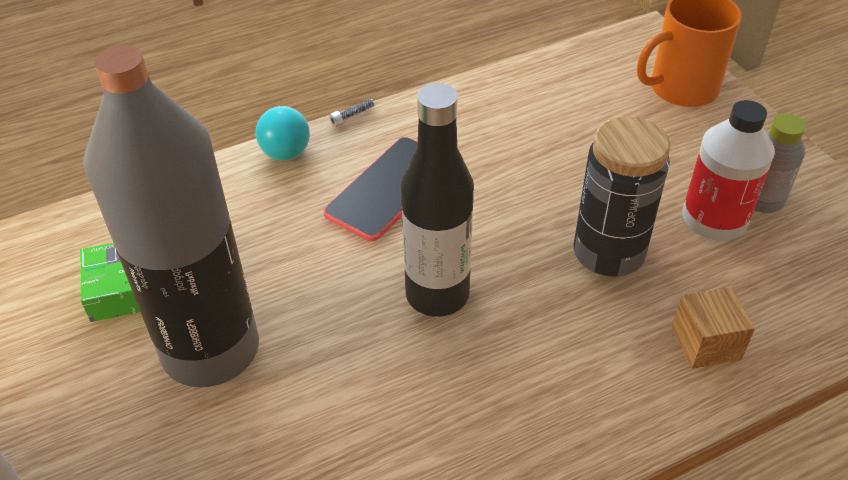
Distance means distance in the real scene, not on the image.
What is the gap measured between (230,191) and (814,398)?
0.589 m

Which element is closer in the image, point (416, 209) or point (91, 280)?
point (416, 209)

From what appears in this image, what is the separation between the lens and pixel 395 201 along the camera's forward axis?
36.07 inches

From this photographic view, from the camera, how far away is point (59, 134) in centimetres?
231.3

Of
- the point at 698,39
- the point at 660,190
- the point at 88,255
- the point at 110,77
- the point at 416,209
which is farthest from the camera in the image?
the point at 698,39

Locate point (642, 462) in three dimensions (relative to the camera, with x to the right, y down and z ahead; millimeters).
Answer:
(175, 178, 726)

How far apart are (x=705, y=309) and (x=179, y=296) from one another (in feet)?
1.421

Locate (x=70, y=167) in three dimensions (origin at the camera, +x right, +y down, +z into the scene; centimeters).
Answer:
(-86.8, -17.8, 222.9)

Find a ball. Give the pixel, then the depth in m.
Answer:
(282, 133), 0.930 m

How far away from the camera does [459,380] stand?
0.781 meters

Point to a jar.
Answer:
(621, 195)

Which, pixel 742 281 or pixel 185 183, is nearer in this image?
pixel 185 183

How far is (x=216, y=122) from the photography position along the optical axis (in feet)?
7.668

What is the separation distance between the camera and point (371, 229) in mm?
890

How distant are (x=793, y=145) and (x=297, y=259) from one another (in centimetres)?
48.3

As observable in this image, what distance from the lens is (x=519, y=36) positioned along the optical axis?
257.5 centimetres

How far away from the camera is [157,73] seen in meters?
2.479

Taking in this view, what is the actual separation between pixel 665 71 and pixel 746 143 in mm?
223

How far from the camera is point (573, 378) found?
2.562ft
